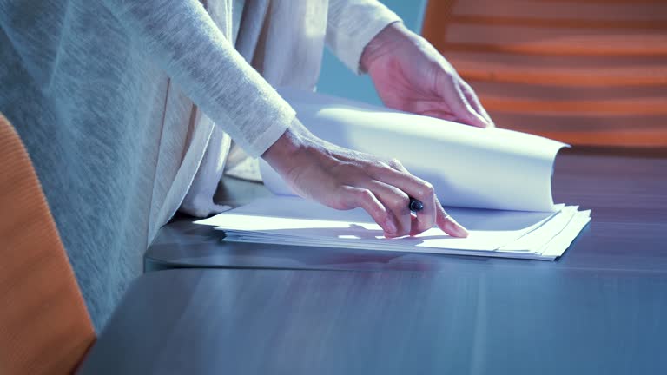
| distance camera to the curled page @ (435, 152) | 1059 mm |
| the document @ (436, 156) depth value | 1059 mm |
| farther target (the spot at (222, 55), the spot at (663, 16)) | the spot at (663, 16) |
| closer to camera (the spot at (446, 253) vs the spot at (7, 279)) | the spot at (7, 279) |
